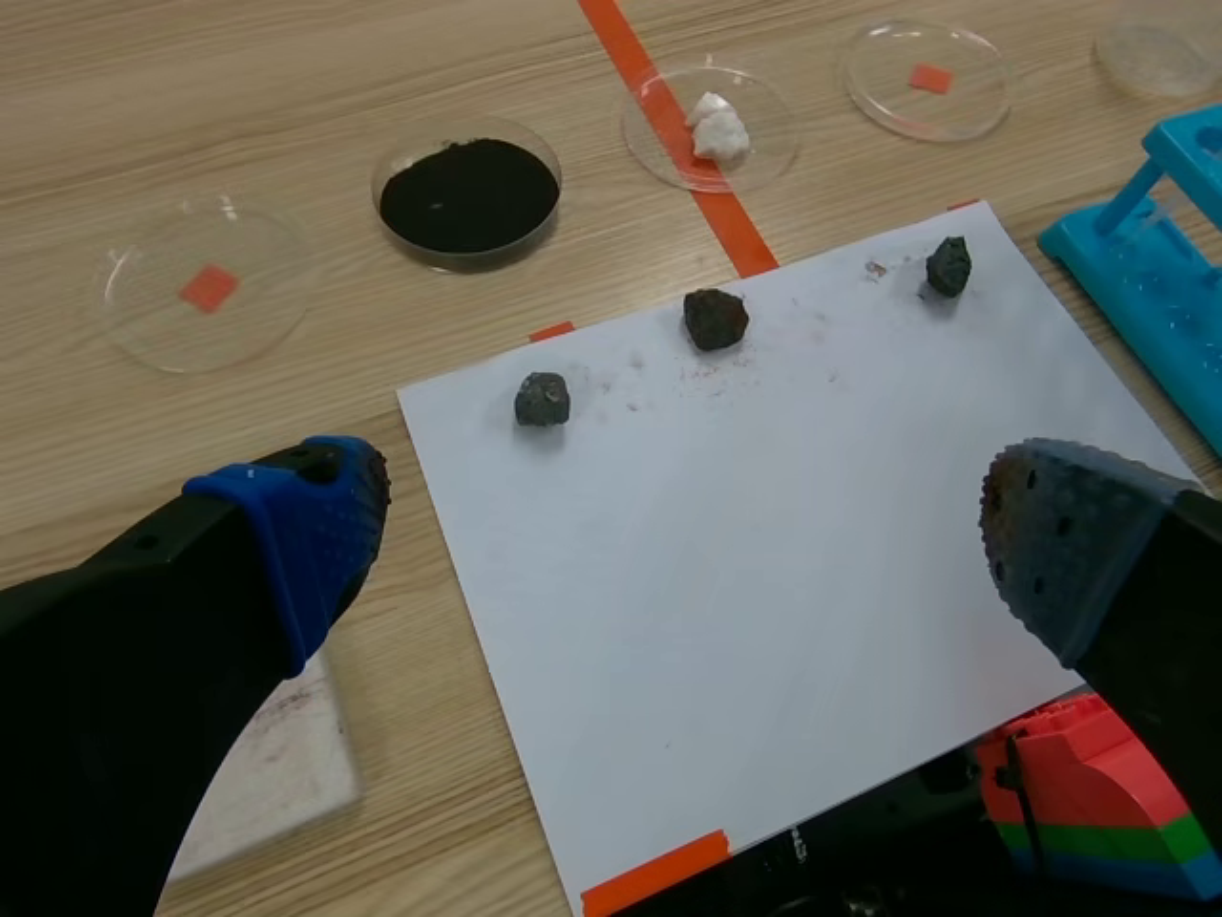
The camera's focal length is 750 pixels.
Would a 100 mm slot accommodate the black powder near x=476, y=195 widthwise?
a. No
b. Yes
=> b. Yes
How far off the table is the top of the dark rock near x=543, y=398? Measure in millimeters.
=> 18 mm.
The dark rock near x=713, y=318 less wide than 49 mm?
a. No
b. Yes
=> b. Yes
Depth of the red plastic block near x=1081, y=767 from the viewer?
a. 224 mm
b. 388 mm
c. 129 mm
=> a. 224 mm
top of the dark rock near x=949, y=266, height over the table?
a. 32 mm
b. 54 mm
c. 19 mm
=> c. 19 mm
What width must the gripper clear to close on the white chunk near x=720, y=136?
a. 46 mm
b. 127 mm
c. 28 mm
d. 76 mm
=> c. 28 mm
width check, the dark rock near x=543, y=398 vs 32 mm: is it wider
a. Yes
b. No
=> b. No
